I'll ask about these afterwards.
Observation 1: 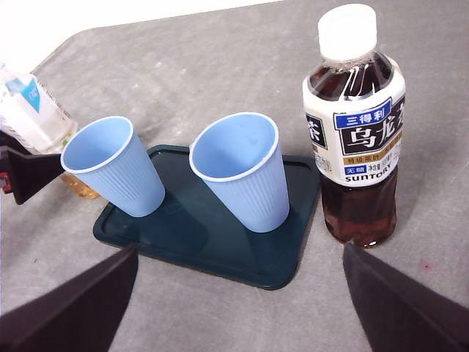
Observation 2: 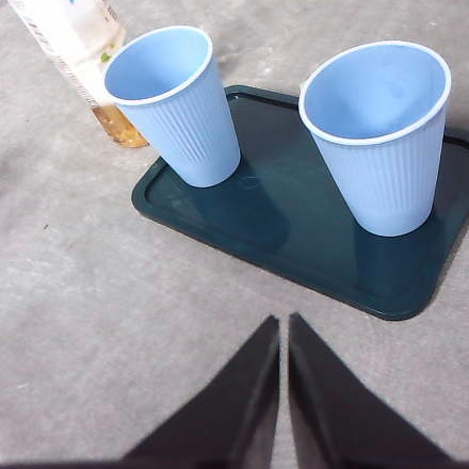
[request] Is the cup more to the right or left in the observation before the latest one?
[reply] Left
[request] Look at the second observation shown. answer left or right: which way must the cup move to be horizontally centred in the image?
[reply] Left
